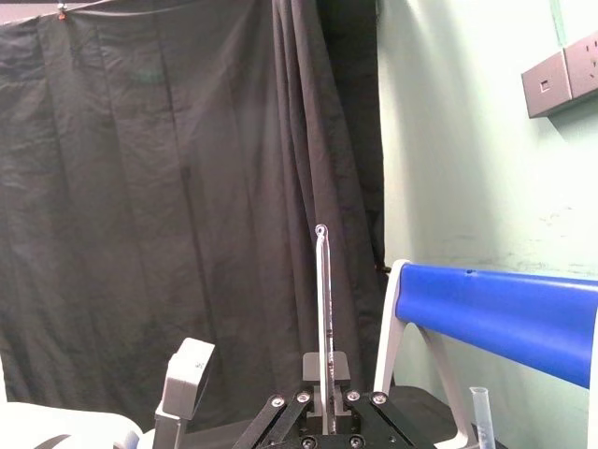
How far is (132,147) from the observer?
1174mm

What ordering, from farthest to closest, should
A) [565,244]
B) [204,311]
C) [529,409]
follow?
[204,311] > [529,409] > [565,244]

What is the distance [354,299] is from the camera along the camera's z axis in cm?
87.4

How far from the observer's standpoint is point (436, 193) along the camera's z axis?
105.1cm

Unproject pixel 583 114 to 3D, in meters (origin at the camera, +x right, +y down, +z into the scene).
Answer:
(0.472, -0.195, 0.612)

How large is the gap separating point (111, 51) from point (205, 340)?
3.221 feet

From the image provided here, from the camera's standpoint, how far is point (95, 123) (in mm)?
1179

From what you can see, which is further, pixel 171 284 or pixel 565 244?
pixel 171 284

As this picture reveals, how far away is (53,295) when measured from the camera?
45.93 inches

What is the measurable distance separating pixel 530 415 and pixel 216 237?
0.936 m

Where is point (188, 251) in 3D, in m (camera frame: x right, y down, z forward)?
(-0.363, 0.065, 1.168)

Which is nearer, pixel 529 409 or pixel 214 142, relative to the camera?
pixel 529 409

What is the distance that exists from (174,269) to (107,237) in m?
0.239

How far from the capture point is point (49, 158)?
1179 millimetres

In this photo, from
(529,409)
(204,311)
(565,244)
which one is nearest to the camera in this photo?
(565,244)

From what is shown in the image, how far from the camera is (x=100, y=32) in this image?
1.185m

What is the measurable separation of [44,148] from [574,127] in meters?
1.421

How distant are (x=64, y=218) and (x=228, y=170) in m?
0.551

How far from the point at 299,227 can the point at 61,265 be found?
786 mm

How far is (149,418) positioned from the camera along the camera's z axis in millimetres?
1159

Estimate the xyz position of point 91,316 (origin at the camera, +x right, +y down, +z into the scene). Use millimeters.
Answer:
(-675, 275, 1165)

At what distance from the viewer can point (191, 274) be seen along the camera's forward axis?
1166 mm

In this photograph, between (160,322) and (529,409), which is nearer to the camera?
(529,409)
